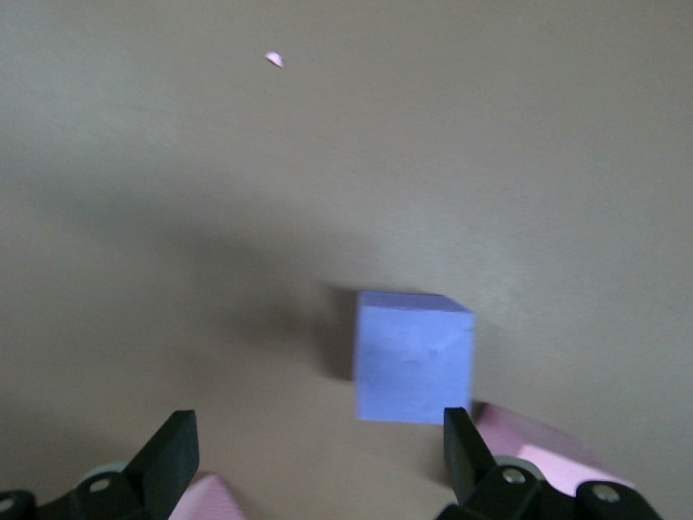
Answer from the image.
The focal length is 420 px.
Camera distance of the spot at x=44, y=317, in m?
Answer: Estimated at 0.272 metres.
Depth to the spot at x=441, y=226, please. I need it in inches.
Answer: Around 10.7 inches.
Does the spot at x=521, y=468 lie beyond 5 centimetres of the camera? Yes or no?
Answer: Yes.
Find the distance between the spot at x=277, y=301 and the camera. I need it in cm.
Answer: I'd say 27.3 centimetres.
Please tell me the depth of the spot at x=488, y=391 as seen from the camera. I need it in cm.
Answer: About 27.7 centimetres from the camera.
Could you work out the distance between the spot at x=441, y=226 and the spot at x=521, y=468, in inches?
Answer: ~7.2 inches
